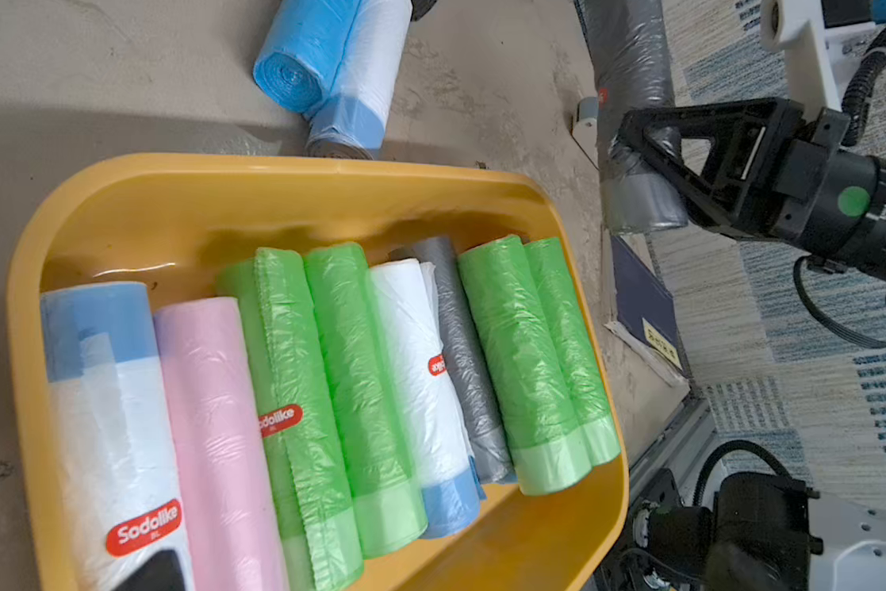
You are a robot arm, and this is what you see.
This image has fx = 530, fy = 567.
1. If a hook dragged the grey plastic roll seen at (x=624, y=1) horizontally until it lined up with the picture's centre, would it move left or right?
Left
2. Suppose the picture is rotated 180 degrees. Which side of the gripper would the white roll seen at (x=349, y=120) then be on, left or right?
Right
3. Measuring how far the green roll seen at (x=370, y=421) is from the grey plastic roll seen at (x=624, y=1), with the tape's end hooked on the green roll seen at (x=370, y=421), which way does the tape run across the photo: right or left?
Right
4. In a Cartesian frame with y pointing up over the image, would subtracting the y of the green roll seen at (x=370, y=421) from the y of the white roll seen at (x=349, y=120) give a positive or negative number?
Positive
